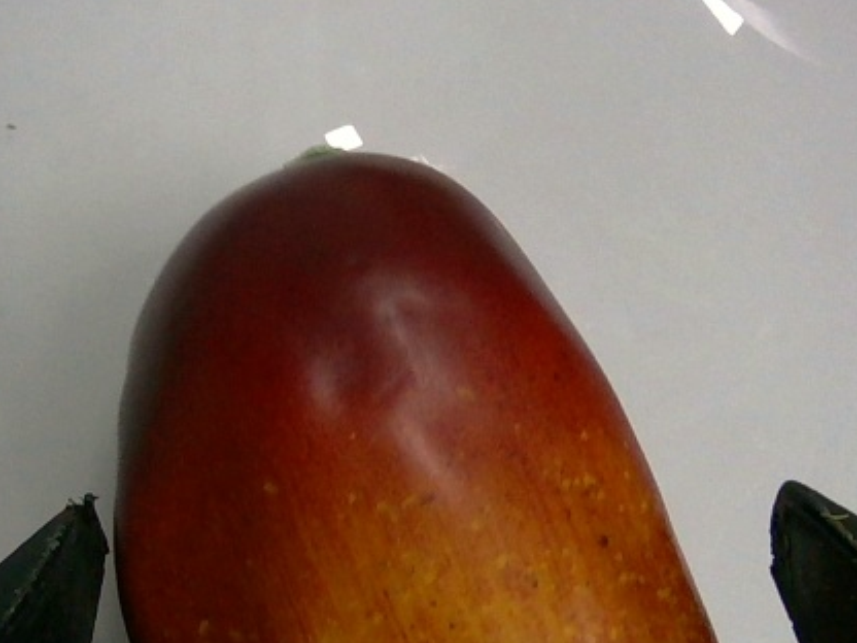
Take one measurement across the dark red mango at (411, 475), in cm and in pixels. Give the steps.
True size ≈ 5.6 cm
Edges: (120, 475), (649, 475)
Size in the image = 649 − 120 = 529 px
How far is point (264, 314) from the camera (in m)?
0.083
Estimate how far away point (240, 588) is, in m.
0.075
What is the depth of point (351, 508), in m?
0.073
